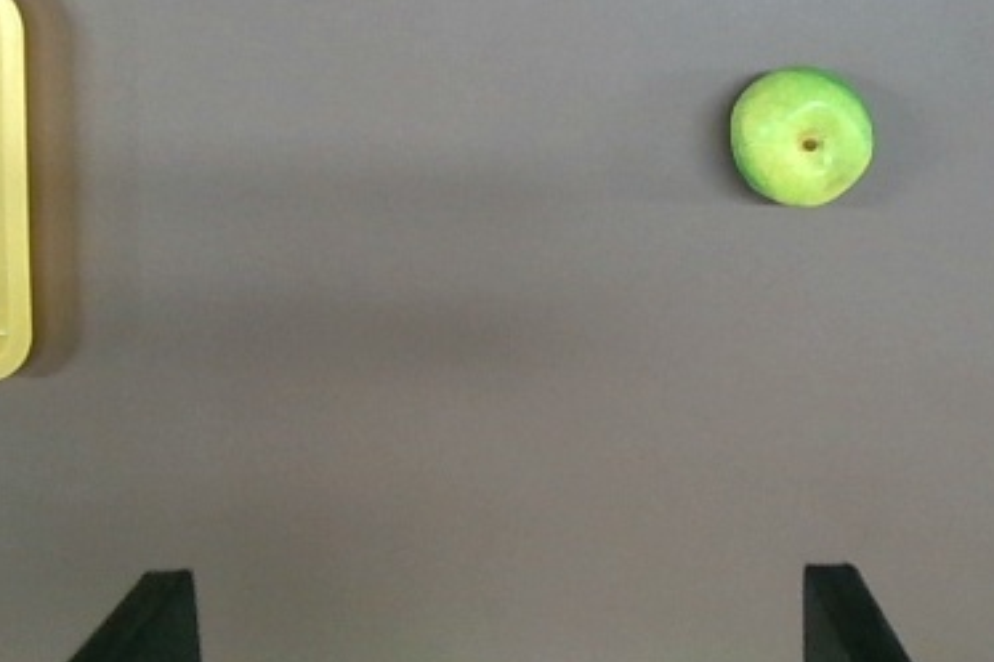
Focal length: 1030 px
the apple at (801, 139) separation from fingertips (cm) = 45
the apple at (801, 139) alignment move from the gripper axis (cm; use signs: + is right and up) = [15, 5]
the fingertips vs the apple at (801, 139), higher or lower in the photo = lower
